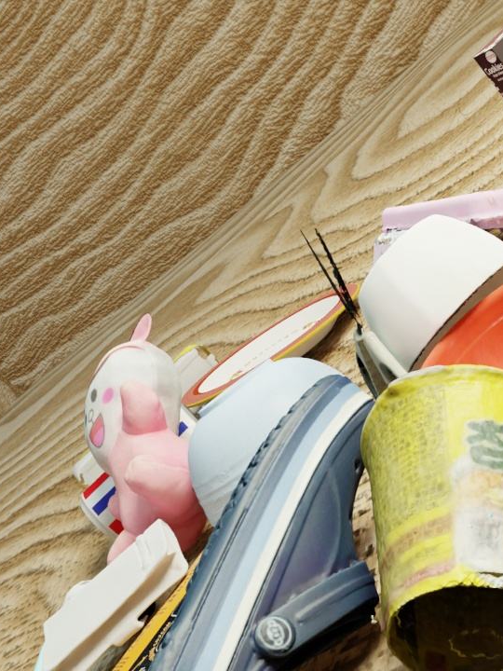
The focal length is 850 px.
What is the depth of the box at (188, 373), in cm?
100.4
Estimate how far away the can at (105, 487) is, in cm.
82.3
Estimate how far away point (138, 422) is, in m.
0.691
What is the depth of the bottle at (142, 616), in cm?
67.0
